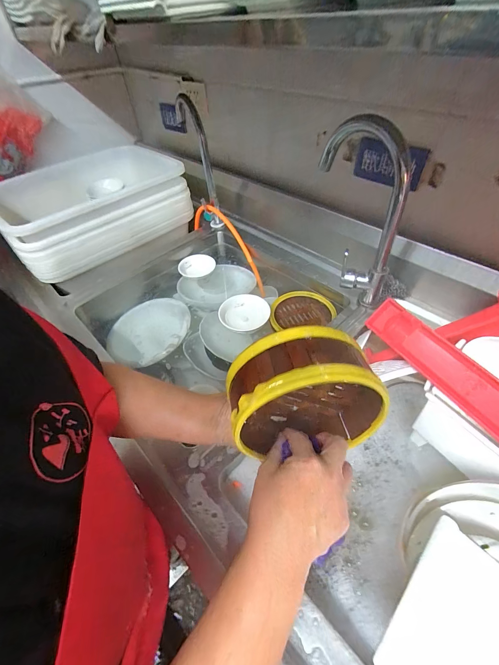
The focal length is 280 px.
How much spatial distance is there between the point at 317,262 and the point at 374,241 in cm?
16.1

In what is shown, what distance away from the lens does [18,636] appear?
15.2 cm

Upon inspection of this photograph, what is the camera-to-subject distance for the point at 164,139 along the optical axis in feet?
3.636

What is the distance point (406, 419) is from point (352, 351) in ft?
1.164

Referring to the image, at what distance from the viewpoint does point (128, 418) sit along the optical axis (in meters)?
0.372

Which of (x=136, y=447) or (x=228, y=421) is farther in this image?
(x=136, y=447)

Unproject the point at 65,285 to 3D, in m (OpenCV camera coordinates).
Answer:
(-0.511, -0.131, 0.791)

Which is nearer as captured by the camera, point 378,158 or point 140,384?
point 140,384

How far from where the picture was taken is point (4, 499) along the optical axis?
0.177m

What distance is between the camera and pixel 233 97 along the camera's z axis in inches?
32.22

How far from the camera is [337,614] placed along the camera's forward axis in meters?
0.381

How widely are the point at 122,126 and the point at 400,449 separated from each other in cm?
148.8

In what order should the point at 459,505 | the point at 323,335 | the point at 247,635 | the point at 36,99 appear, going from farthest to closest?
the point at 36,99 > the point at 459,505 > the point at 323,335 > the point at 247,635

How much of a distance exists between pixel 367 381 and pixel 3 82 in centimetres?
134.8

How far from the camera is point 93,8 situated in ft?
1.660

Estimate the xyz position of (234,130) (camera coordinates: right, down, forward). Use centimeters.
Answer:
(-5.2, -71.4, 100.7)

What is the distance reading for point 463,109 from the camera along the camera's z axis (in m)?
0.473

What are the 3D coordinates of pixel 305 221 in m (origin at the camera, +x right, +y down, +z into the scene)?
(0.161, -0.320, 0.817)

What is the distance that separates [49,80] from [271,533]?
1368mm

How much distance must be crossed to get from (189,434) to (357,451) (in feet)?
1.037

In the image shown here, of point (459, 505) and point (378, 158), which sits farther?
point (378, 158)

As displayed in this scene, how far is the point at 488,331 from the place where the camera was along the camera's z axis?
487 millimetres

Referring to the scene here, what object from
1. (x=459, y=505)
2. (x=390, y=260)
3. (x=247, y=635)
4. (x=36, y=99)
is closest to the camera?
(x=247, y=635)
